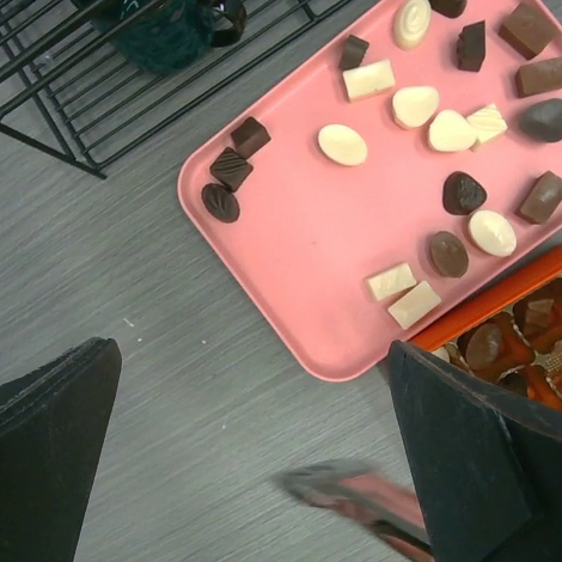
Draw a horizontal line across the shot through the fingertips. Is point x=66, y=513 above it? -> no
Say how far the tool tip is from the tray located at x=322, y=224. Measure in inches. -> 9.5 inches
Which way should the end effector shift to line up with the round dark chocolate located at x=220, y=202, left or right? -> left
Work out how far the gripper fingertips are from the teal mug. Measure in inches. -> 10.3 inches
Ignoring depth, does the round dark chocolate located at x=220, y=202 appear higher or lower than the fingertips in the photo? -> higher
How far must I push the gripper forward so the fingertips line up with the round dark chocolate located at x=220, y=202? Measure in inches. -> 8.1 inches
